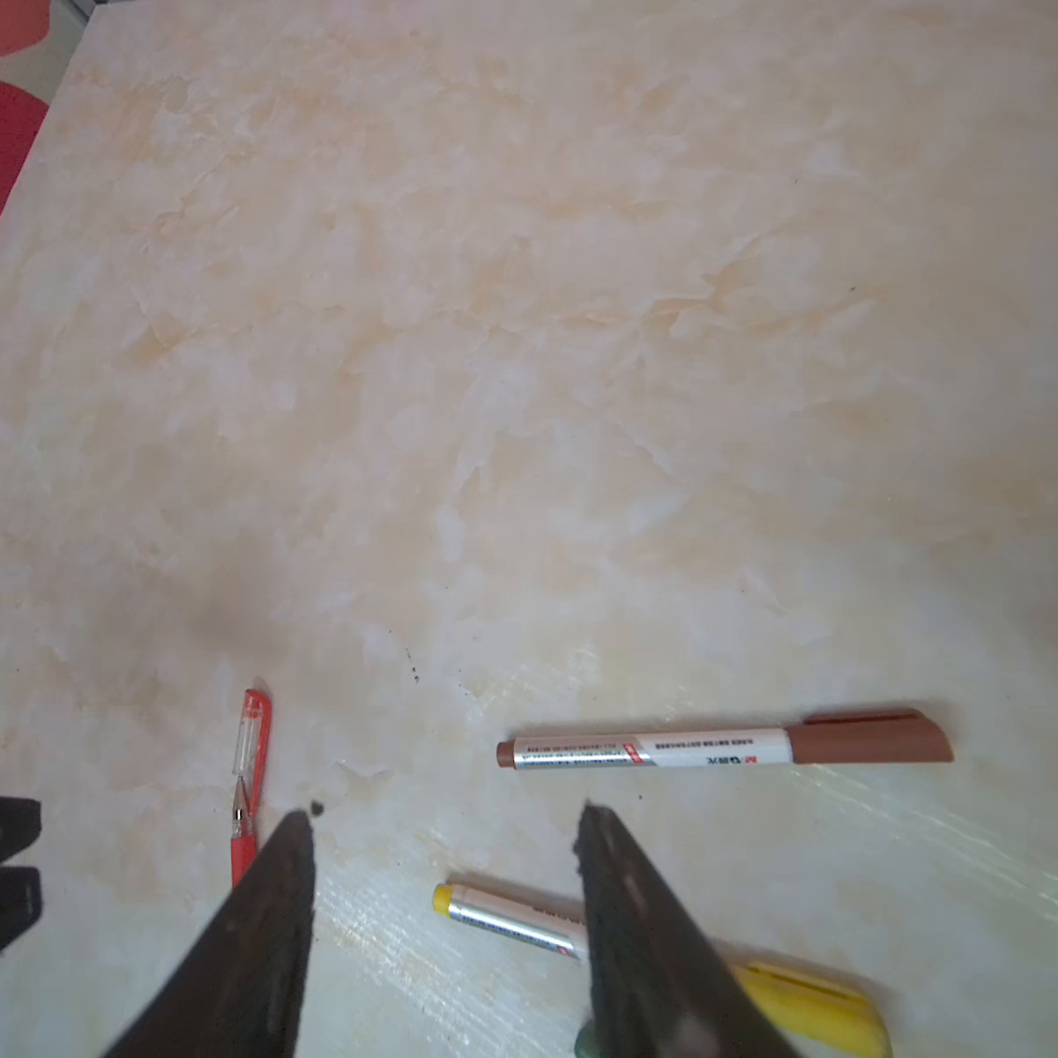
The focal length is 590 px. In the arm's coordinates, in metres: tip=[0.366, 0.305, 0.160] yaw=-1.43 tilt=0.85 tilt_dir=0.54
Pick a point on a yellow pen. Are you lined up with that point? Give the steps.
Yellow pen: pixel (815, 1008)
Going straight down, the gripper lands at: (592, 759)
Gap right in the image: about 0.060 m
Gap up in the image: about -0.062 m
Image right, in the arm's axes = (cos(yaw), sin(yaw)) = (cos(-1.43), sin(-1.43)) = (0.140, -0.990)
Image up, in the arm's axes = (-sin(yaw), cos(yaw)) = (0.990, 0.140)
Move = gap right * image right + gap up * image up = 0.060 * (0.140, -0.990) + (-0.062) * (0.990, 0.140) = (-0.053, -0.068) m
Goal = tip + move = (0.366, 0.305) + (-0.053, -0.068) = (0.313, 0.237) m
Distance to move = sqrt((-0.053)^2 + (-0.068)^2) = 0.086 m
Lined up (within 0.02 m)? 0.086 >= 0.02, so no
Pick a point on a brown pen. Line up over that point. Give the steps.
Brown pen: pixel (897, 736)
Going straight down, the gripper lands at: (592, 759)
Gap right in the image: about 0.093 m
Gap up in the image: about 0.009 m
Image right, in the arm's axes = (cos(yaw), sin(yaw)) = (cos(-1.43), sin(-1.43)) = (0.140, -0.990)
Image up, in the arm's axes = (-sin(yaw), cos(yaw)) = (0.990, 0.140)
Move = gap right * image right + gap up * image up = 0.093 * (0.140, -0.990) + 0.009 * (0.990, 0.140) = (0.022, -0.091) m
Goal = tip + move = (0.366, 0.305) + (0.022, -0.091) = (0.388, 0.214) m
Distance to move = sqrt(0.022^2 + (-0.091)^2) = 0.094 m
Already lined up (within 0.02 m)? 0.094 >= 0.02, so no
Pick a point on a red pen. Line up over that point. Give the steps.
Red pen: pixel (257, 703)
Going straight down, the gripper lands at: (592, 759)
Gap right in the image: about -0.160 m
Gap up in the image: about 0.018 m
Image right, in the arm's axes = (cos(yaw), sin(yaw)) = (cos(-1.43), sin(-1.43)) = (0.140, -0.990)
Image up, in the arm's axes = (-sin(yaw), cos(yaw)) = (0.990, 0.140)
Move = gap right * image right + gap up * image up = -0.160 * (0.140, -0.990) + 0.018 * (0.990, 0.140) = (-0.005, 0.161) m
Goal = tip + move = (0.366, 0.305) + (-0.005, 0.161) = (0.361, 0.466) m
Distance to move = sqrt((-0.005)^2 + 0.161^2) = 0.161 m
Already lined up (within 0.02 m)? 0.161 >= 0.02, so no
